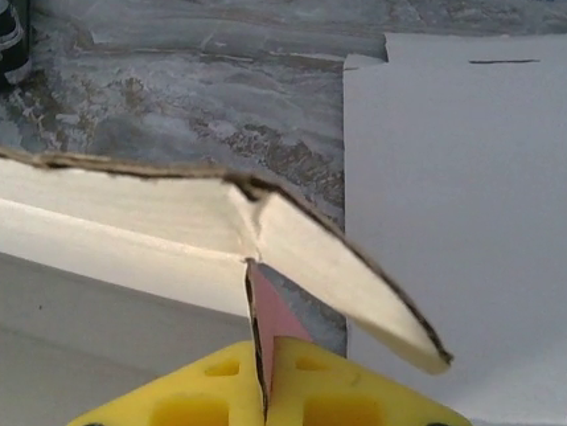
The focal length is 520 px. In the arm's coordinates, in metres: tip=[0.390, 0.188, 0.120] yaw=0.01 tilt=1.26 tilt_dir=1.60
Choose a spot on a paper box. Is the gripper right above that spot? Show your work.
Paper box: at (56, 279)
Spot straight below the gripper: (265, 369)
Gap right in the image ≈ -0.097 m
Gap up in the image ≈ 0.092 m
Image right, in the arm's axes = (cos(yaw), sin(yaw)) = (cos(0.01), sin(0.01)) = (1.000, 0.010)
Image up, in the arm's axes = (-sin(yaw), cos(yaw)) = (-0.010, 1.000)
Move = gap right · image right + gap up · image up = -0.097 · (1.000, 0.010) + 0.092 · (-0.010, 1.000) = (-0.098, 0.091) m
Target = tip + move = (0.390, 0.188) + (-0.098, 0.091) = (0.292, 0.279) m
Length of the move = √((-0.098)² + 0.091²) = 0.134 m
Lined up (within 0.02 m)? 0.134 ≥ 0.02, so no
